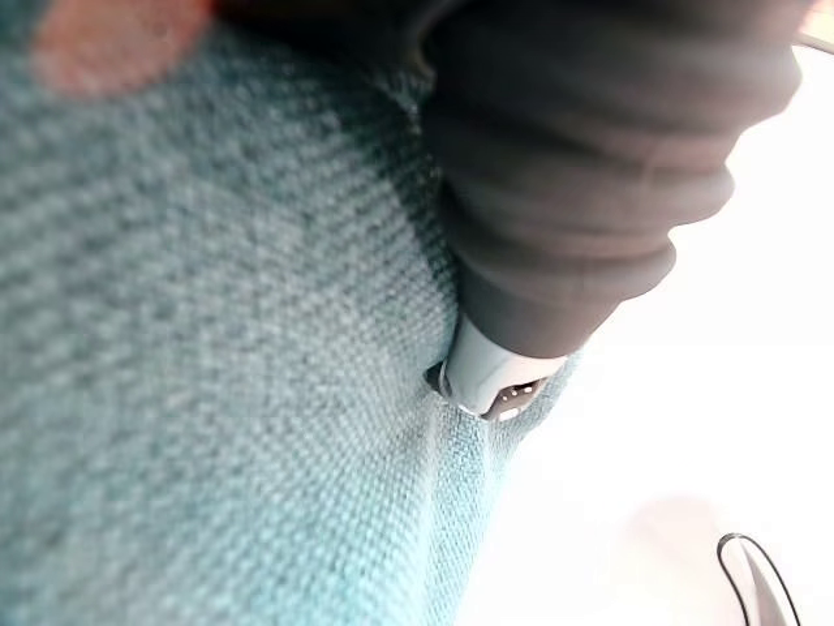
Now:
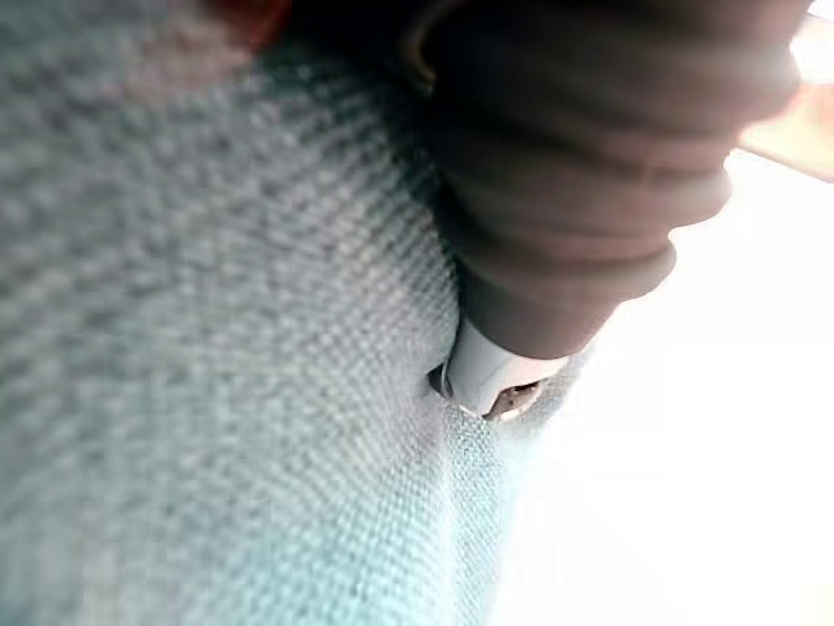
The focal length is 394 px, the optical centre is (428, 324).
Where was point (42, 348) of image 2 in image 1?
moved
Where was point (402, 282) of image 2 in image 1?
moved
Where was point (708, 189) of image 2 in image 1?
on the gripper
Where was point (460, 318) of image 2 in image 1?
moved
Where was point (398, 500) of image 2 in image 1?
moved
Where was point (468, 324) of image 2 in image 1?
moved
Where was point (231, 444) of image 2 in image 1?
moved
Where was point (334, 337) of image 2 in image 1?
moved
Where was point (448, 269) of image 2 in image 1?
moved
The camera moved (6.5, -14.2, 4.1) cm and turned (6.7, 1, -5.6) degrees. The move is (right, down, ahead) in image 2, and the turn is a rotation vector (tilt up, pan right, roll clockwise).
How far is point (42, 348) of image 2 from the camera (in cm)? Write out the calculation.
Match in image 1: it moved, so can't triangulate
Depth by eye ≈ 4.5 cm
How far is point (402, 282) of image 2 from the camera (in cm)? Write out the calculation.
Match in image 1: it moved, so can't triangulate
Depth by eye ≈ 7.4 cm
